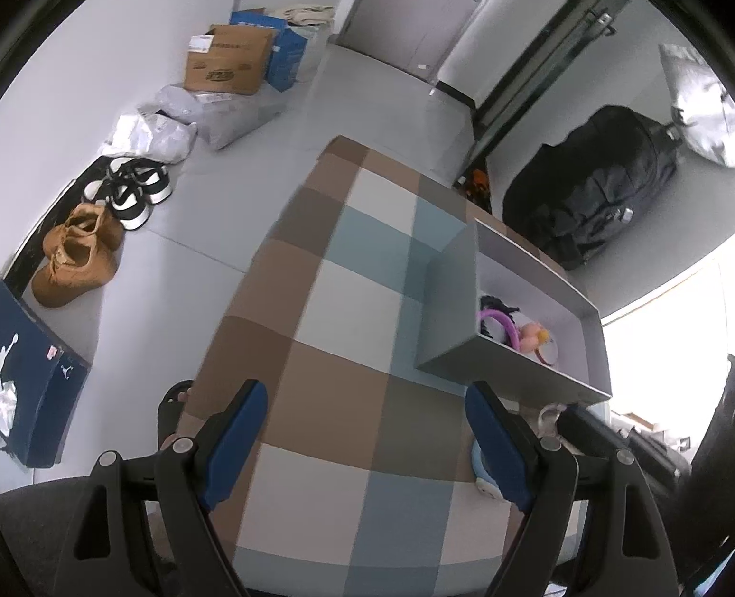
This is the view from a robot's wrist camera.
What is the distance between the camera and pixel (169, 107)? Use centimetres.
Approximately 62.6 centimetres.
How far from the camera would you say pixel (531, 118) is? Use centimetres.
I'd estimate 93.6 centimetres.
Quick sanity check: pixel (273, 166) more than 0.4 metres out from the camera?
yes
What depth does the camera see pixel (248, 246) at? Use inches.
Close to 25.9 inches.
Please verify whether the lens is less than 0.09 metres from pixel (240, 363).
no
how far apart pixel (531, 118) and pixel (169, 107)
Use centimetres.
Around 137.5 centimetres, point to point.
